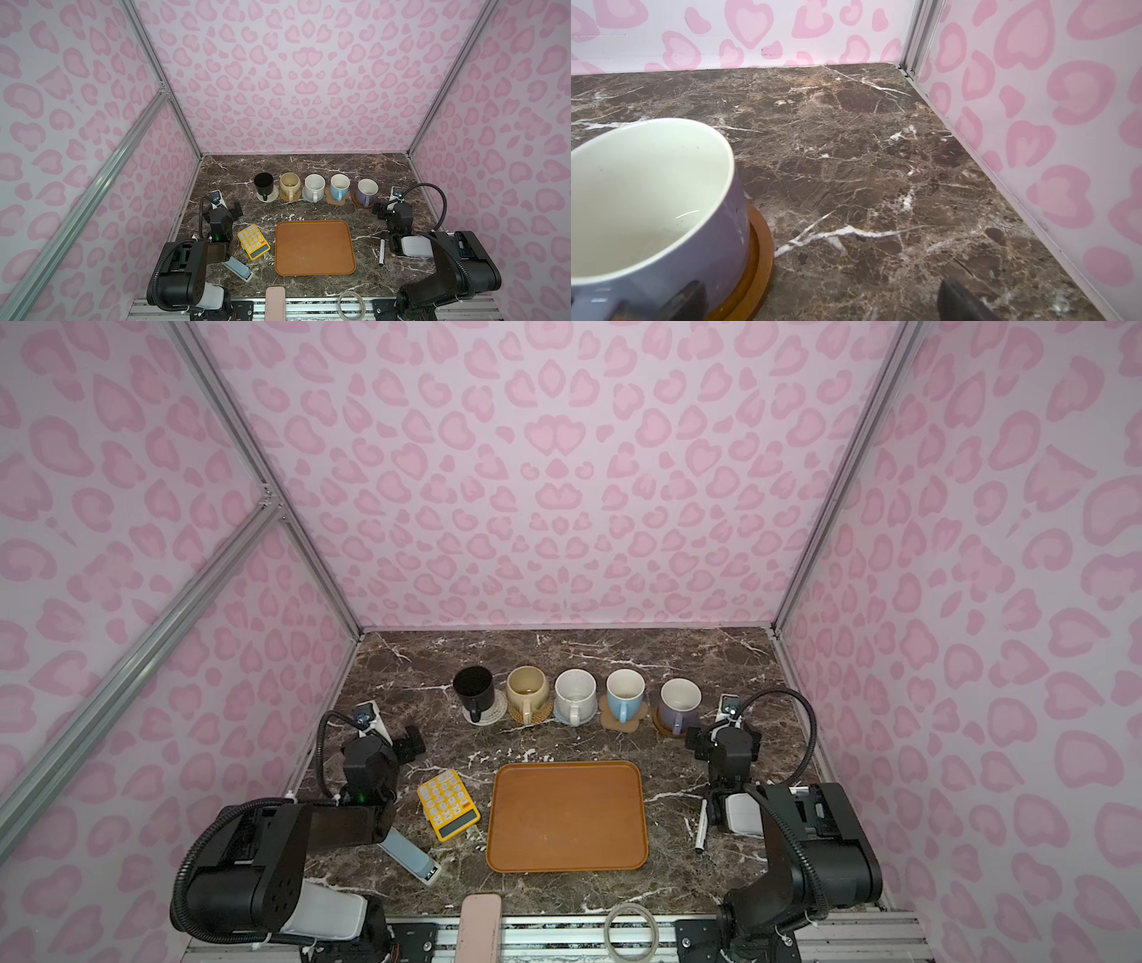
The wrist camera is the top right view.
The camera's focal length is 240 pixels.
Tell the distance of the fingers tips to the lavender mug near (630, 209). Approx. 13.5 centimeters
